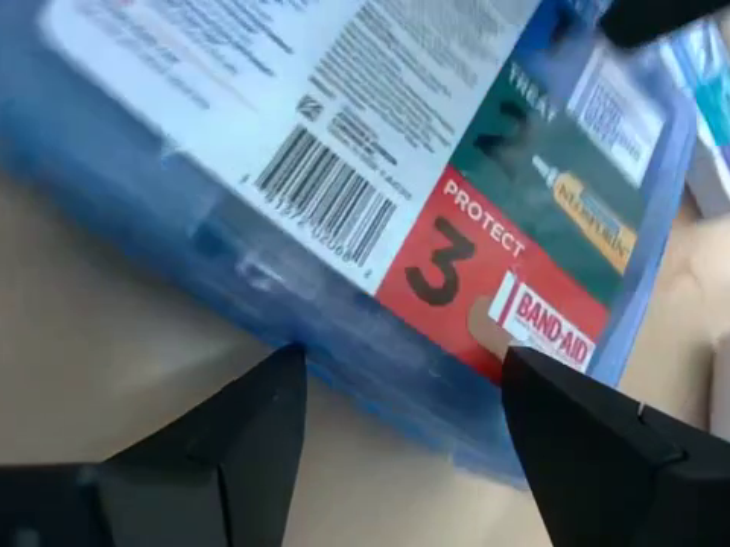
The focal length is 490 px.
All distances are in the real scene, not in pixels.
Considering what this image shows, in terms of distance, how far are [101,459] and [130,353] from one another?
0.074ft

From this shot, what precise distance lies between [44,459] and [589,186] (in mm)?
145

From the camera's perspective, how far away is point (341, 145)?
101 mm

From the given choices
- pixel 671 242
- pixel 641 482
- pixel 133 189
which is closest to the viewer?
pixel 641 482

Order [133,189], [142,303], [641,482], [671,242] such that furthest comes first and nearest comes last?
1. [671,242]
2. [142,303]
3. [133,189]
4. [641,482]

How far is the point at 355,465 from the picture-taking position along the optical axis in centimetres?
13.1

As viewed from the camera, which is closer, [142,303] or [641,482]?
[641,482]

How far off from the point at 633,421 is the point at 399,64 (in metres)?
0.085

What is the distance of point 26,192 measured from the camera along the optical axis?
0.103 meters

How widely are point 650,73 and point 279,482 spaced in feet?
0.533

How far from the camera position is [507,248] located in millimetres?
120

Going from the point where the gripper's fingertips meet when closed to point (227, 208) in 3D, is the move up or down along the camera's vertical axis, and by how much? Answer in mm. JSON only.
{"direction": "up", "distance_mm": 32}

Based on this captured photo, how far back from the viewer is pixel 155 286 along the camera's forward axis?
11.3 cm

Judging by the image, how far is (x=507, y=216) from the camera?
0.121 meters

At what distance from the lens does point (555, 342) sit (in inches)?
4.82

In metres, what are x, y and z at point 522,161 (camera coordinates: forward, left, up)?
(0.125, -0.040, 0.028)

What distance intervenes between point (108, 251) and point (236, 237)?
1.53 inches

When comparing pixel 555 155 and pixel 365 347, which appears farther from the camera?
pixel 555 155

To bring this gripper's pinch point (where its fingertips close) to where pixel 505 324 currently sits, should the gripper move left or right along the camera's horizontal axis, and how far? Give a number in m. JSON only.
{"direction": "right", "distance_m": 0.024}

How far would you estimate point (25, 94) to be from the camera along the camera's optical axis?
78 millimetres

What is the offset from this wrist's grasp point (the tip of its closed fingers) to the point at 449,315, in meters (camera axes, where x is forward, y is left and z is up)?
(0.000, -0.010, 0.011)

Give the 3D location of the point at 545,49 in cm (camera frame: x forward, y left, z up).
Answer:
(13.4, -4.9, 6.1)

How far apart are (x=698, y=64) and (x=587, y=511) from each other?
0.771 ft

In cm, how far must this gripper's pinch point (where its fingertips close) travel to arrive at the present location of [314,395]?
3.1

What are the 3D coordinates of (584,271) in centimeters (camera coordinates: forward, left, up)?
(13.0, -5.8, 0.1)

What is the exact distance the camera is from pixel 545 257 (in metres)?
0.125
